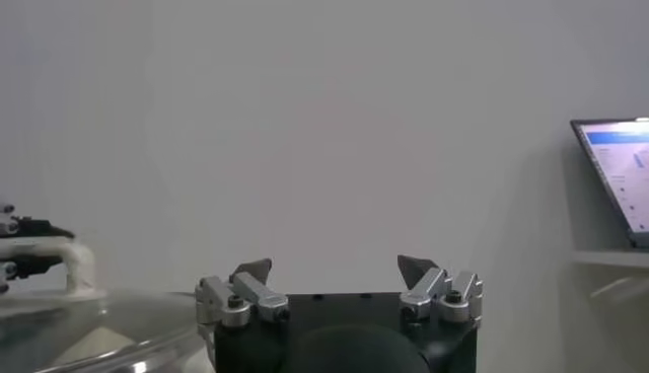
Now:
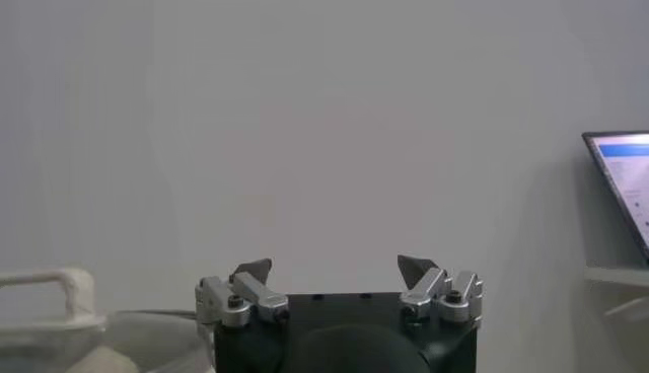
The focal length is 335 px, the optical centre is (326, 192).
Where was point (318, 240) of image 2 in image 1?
[314, 228]
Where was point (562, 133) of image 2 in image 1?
[551, 121]
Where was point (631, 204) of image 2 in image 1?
[616, 189]
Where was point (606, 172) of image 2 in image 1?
[594, 159]
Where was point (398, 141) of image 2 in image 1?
[391, 129]
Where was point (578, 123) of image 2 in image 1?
[566, 111]
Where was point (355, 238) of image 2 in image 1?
[350, 225]
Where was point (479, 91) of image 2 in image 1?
[470, 80]
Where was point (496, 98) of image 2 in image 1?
[487, 87]
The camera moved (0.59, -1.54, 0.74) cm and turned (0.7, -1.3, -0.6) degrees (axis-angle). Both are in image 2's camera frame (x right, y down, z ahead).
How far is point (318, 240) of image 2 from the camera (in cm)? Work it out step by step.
Same point in image 1: (314, 228)
Lens distortion: small
Without the rotation = (314, 228) rotated by (-0.7, 1.3, 0.6) degrees = (321, 232)
Shift in y = 232 − 240 = -8 px, too small to triangulate
Estimated depth ≈ 62.5 cm
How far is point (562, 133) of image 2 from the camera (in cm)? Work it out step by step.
Same point in image 1: (551, 121)
Lens distortion: small
Without the rotation = (551, 121) rotated by (-0.7, 1.3, 0.6) degrees = (562, 127)
Shift in y = 127 − 133 = -6 px, too small to triangulate
Estimated depth ≈ 69.2 cm
